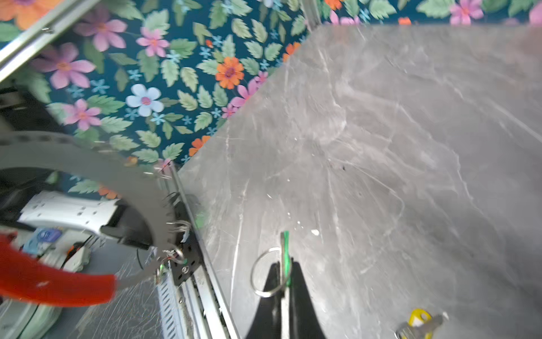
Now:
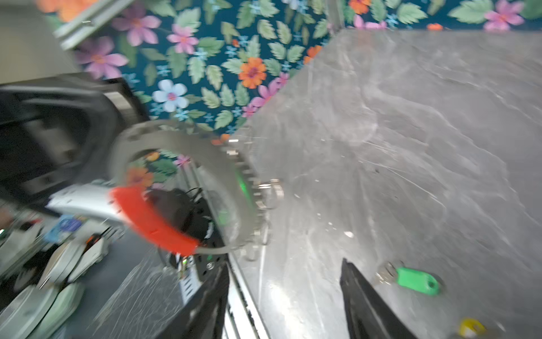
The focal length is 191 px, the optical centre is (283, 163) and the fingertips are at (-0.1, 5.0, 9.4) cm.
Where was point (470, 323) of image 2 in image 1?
[419, 313]
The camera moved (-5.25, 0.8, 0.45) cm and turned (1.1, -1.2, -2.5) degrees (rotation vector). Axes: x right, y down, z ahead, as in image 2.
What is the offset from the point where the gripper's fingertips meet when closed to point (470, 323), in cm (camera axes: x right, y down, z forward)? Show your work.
Match in image 1: (419, 313)
Lens distortion: small
Without the rotation = (419, 313) rotated by (-1.1, 1.2, 2.5) degrees = (420, 327)
Shift in x = 420 - 470 = -50 px
Pixels from centre = 420 - 283 = 137 px
Depth = (focal length × move right - pixels from centre × move ahead) / shift = (191 × (-5.25) - 137 × 0.45) / (-50) = (-1002.75 - 61.65) / (-50) = -1064.4 / (-50) = 21.3 cm
Right of the camera ≈ 20.8 cm
Down from the camera ≈ 16.9 cm
Offset = (right, down, depth) - fingertips = (20.8, 16.9, 21.3) - (-0.1, 5.0, 9.4) = (20.9, 11.9, 11.9) cm
Would closing now pinch that exact spot? no
